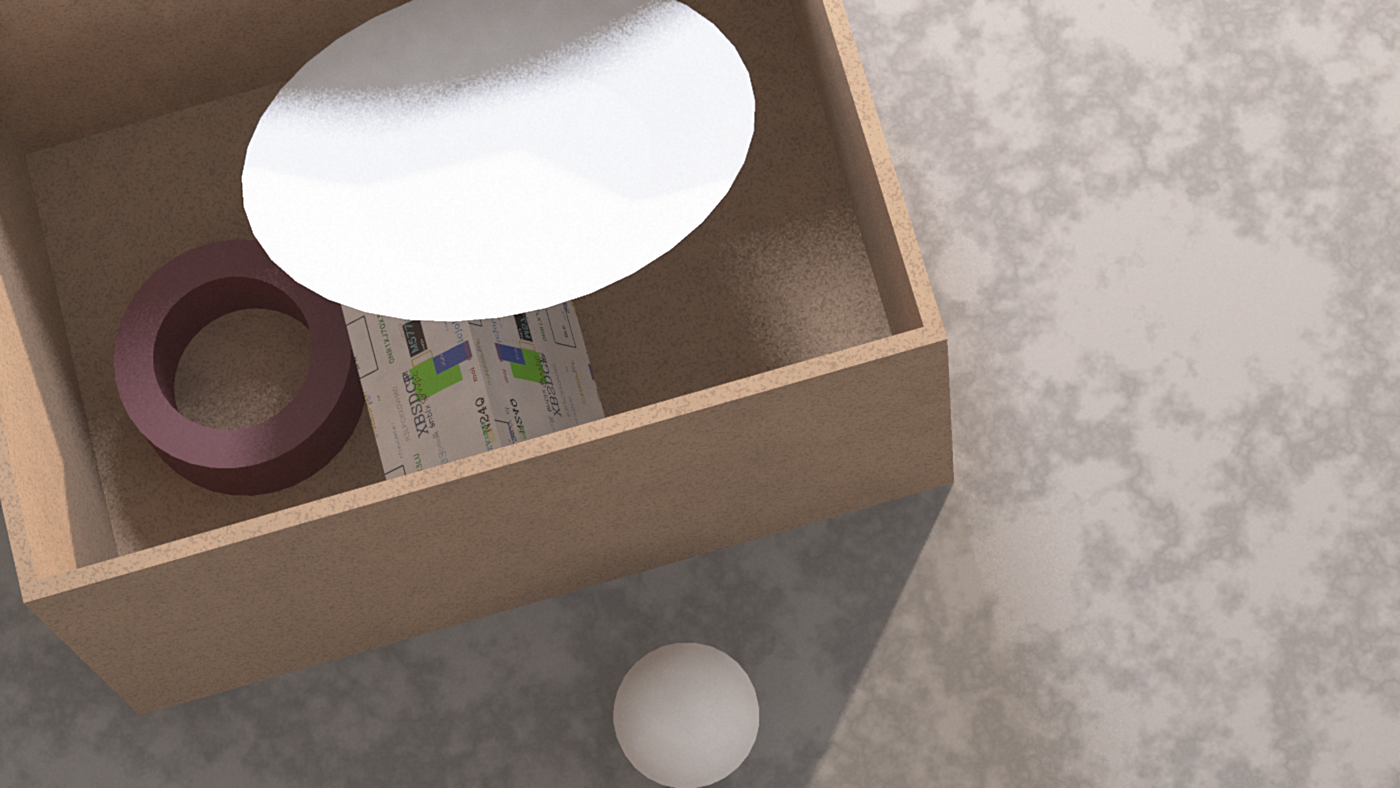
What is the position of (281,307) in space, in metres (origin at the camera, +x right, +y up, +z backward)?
(-0.202, 0.042, -1.808)

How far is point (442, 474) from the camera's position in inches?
61.42

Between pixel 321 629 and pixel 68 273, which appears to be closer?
pixel 321 629

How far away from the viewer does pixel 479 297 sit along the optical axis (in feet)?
5.268

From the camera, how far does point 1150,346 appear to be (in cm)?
178.2

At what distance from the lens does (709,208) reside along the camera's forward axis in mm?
1613

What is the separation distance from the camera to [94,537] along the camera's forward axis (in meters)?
1.733

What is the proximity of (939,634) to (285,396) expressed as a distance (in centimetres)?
33.6

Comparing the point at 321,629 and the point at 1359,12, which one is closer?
the point at 321,629

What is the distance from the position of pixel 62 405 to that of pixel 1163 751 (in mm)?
536

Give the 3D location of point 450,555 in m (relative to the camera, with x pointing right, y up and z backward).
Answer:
(-0.111, -0.072, -1.659)

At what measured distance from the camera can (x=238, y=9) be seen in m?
1.766

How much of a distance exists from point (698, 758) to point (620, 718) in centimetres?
4.1

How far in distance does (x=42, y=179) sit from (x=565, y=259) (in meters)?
0.350

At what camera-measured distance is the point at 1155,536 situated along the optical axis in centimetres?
175.5

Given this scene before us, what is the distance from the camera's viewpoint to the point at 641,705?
1.687m
